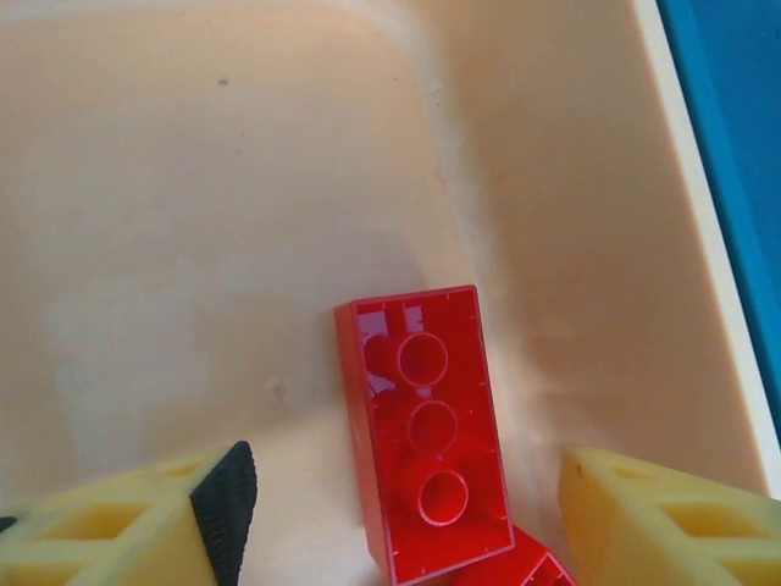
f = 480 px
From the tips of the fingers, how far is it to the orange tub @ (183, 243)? 0.075 metres
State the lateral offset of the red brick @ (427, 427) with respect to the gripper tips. right: 0.006 metres
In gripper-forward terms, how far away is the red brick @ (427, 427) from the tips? 0.016 metres
